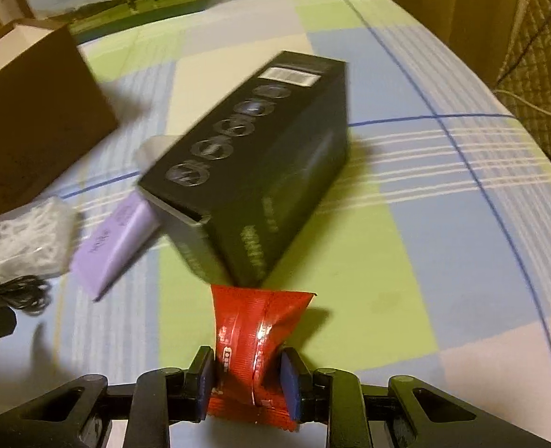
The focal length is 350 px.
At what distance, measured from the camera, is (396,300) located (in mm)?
177

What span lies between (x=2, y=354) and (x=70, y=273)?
0.081 meters

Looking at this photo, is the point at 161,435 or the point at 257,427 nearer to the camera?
the point at 161,435

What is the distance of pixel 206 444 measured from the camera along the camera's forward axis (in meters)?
0.143

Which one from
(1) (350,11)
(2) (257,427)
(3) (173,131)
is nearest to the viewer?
(2) (257,427)

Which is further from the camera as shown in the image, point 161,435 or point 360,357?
point 360,357

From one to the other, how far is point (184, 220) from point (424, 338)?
0.427 feet

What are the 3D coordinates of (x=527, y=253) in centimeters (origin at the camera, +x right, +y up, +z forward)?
(16.0, -1.2, 18.2)

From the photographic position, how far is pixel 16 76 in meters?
0.190

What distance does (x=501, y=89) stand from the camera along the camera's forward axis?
1.882ft

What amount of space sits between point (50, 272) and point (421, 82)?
0.339 metres

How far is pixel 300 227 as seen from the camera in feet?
0.664

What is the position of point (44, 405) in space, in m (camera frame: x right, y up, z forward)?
(-0.055, -0.042, 0.063)

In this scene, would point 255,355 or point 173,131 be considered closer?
point 255,355

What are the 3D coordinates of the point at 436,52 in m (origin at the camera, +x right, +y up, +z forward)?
(0.171, 0.185, 0.313)

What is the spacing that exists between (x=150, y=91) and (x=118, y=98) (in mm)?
37

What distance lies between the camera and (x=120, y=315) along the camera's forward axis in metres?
0.189

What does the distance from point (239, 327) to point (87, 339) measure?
0.113 meters

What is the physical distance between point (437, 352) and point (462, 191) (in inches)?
4.39

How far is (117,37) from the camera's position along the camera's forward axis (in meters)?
0.437

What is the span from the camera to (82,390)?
0.073 m

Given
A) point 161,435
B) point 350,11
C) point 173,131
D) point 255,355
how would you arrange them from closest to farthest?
point 161,435 → point 255,355 → point 173,131 → point 350,11

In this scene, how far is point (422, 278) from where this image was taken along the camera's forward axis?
0.598 feet
